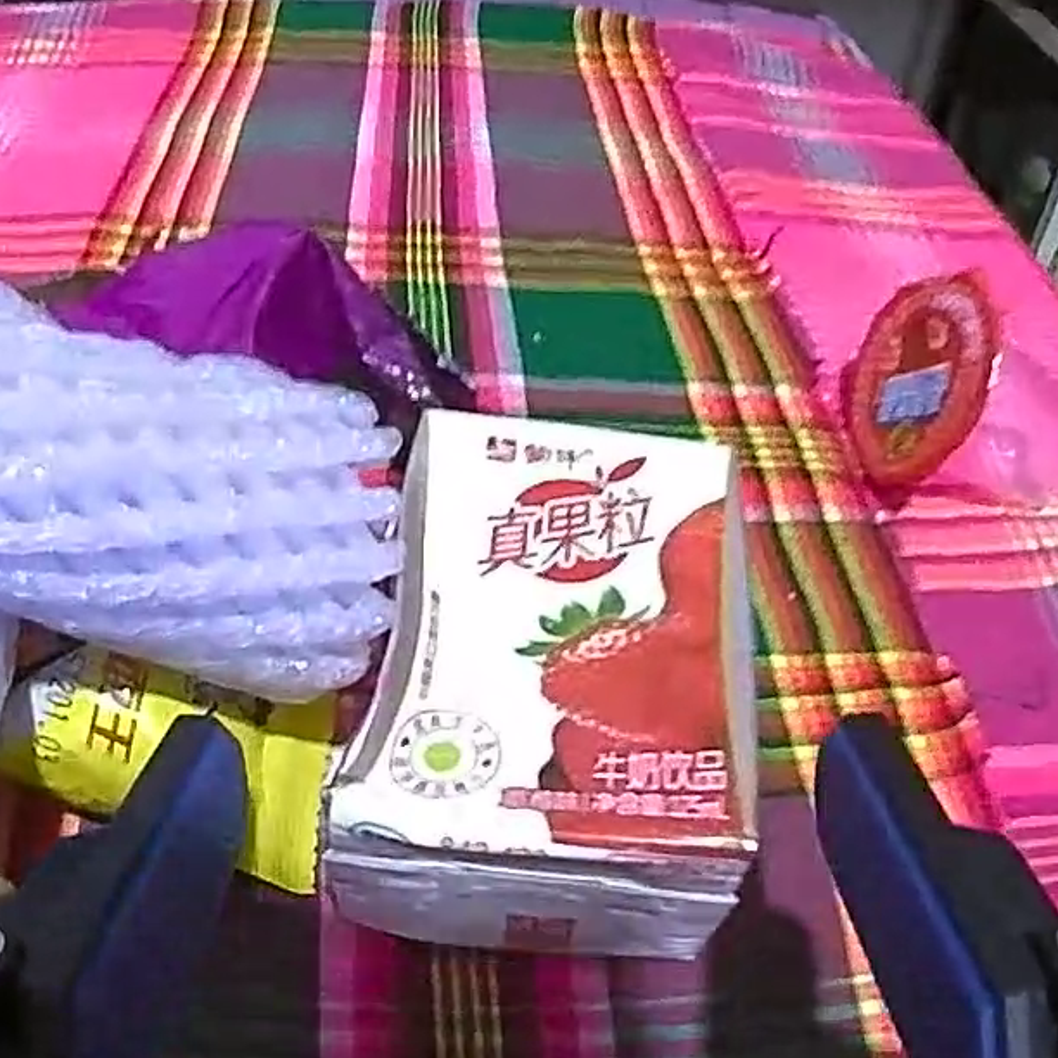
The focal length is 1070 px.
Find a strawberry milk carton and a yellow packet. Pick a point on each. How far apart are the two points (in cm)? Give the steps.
Strawberry milk carton: at (550, 695), depth ≈ 13.3 cm
Yellow packet: at (286, 794), depth ≈ 14.3 cm
Gap in the image plane ≈ 4.1 cm
Depth gap = 14.3 − 13.3 = 1.0 cm
Straight-line distance = √(gap in the image plane² + depth gap²) = √(4.1² + 1.0²) = 4.2 cm
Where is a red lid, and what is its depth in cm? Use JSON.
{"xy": [922, 376], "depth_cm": 20.0}
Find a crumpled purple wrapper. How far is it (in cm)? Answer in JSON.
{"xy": [274, 298], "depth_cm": 17.0}
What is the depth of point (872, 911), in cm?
9.6
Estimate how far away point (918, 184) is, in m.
0.333
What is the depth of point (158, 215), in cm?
26.6
